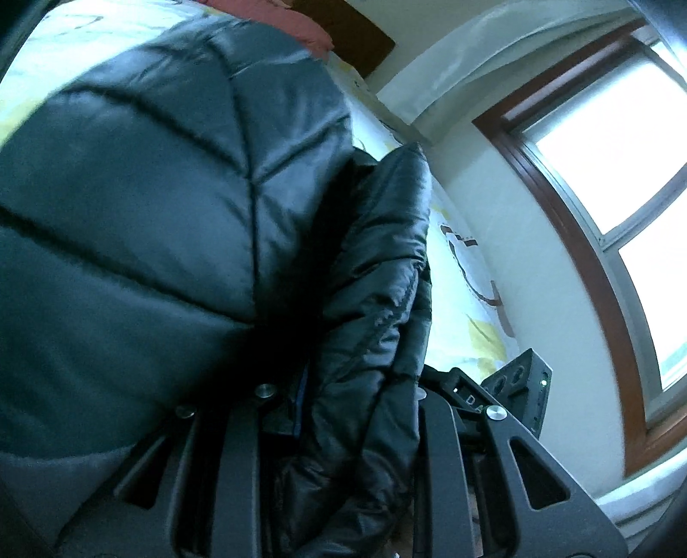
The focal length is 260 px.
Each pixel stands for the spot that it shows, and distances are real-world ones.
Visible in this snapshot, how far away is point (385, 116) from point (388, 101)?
210 millimetres

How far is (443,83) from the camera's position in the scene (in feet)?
1.957

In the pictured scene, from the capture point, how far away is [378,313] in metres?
0.085

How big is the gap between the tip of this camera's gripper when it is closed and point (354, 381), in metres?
0.056

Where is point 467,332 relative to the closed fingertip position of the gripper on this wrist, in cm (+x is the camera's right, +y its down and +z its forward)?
(19.8, 5.3, 24.7)

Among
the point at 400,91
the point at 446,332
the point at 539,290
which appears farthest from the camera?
the point at 400,91

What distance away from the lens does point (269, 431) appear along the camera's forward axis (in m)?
0.062

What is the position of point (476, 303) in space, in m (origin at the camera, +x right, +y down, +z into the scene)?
(0.261, 0.052, 0.462)

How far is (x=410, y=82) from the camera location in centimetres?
62.5

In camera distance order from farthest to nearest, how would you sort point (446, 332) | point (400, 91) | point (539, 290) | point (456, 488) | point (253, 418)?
1. point (400, 91)
2. point (539, 290)
3. point (446, 332)
4. point (253, 418)
5. point (456, 488)

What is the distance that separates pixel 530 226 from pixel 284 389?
731 millimetres

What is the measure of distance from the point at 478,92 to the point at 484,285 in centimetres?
70.5

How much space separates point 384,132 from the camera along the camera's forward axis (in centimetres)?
70.9

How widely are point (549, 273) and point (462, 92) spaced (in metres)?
0.642

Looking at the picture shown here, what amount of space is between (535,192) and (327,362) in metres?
0.765

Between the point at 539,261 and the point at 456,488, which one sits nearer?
the point at 456,488

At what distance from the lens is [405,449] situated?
5.7cm

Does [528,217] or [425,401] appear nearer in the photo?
[425,401]

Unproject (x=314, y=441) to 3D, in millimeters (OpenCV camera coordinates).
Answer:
(-8, 47, 64)

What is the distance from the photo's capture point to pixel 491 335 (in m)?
0.443

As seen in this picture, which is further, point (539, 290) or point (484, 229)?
point (484, 229)

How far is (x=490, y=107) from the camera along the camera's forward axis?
66.3 cm

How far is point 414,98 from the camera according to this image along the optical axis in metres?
0.643

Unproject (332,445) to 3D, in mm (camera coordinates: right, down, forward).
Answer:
(-3, 48, 63)

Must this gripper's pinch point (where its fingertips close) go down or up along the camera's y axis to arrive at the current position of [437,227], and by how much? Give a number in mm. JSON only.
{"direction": "up", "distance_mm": 142}

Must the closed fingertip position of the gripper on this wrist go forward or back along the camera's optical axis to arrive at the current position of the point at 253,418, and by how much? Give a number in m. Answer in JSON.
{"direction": "back", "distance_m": 0.067}

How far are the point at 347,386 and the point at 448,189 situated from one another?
82.3cm
